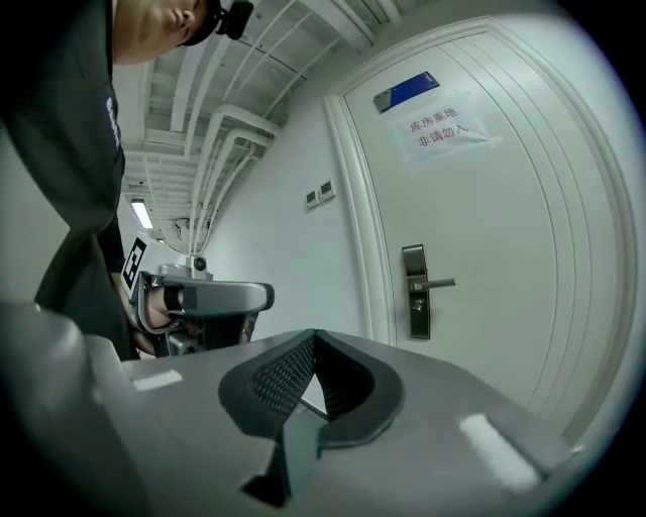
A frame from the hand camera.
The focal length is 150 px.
Question: Compare the depth of the spot at (416, 249) and the spot at (324, 263). Which is farther?
Answer: the spot at (324, 263)

Question: Compare the depth of the spot at (243, 133) and the spot at (183, 229). Which is farther?
Answer: the spot at (183, 229)

Question: Compare the depth of the spot at (280, 132) and the spot at (253, 188). Which is farther?
Answer: the spot at (253, 188)

Question: Report the depth value at the spot at (460, 220). Measure in m.
Answer: 0.369m

